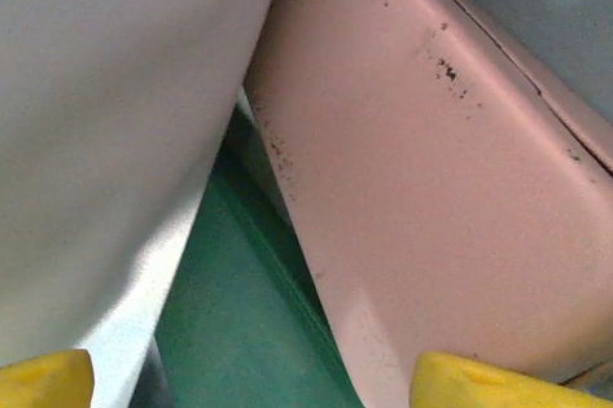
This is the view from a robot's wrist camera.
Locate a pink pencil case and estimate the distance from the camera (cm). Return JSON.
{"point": [455, 176], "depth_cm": 9.1}
